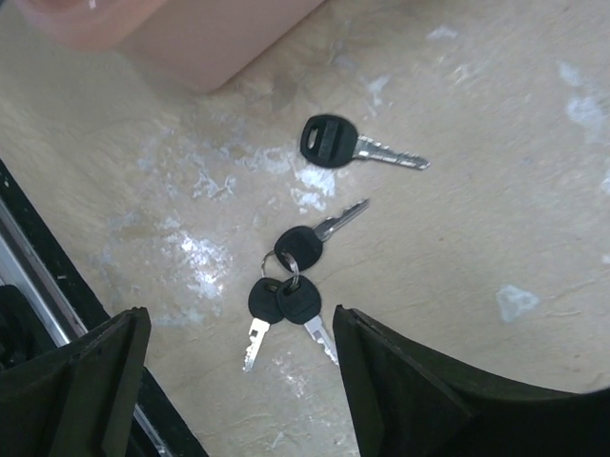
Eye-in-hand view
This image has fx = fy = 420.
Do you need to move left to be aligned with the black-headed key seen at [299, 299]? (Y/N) N
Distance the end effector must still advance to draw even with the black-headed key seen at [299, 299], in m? 0.040 meters
